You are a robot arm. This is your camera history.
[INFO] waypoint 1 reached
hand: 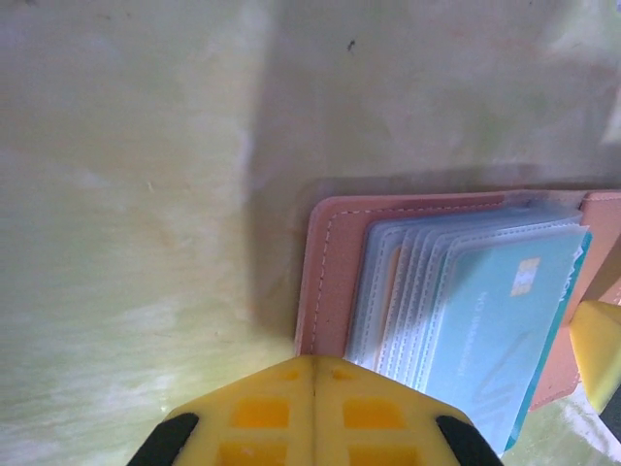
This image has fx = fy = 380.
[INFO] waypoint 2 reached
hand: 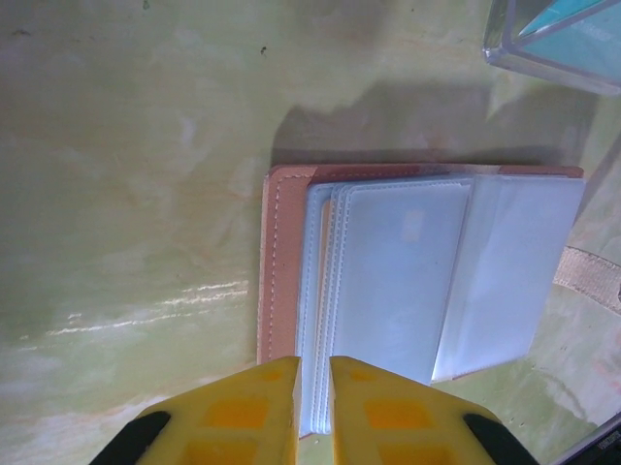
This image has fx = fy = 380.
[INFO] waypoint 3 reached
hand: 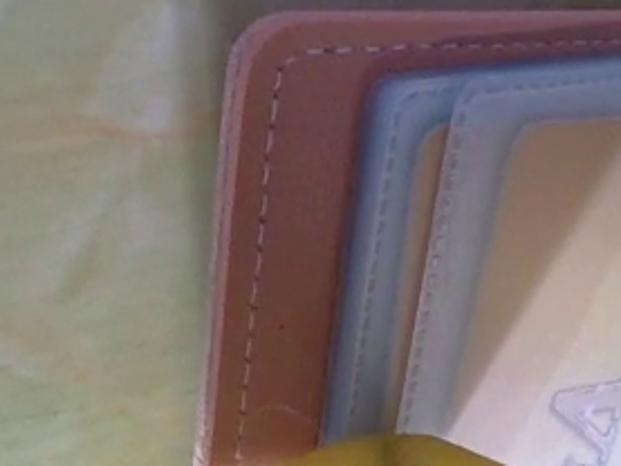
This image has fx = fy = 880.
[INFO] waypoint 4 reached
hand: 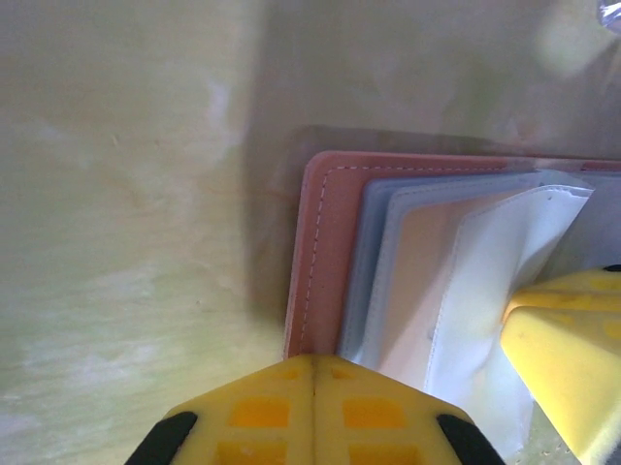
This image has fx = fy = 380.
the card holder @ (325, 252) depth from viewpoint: 3.3 inches
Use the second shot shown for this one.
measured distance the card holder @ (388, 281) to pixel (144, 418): 3.4 inches
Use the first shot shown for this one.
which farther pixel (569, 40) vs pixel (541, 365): pixel (541, 365)
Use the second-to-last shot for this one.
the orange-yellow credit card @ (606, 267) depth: 4.1 inches
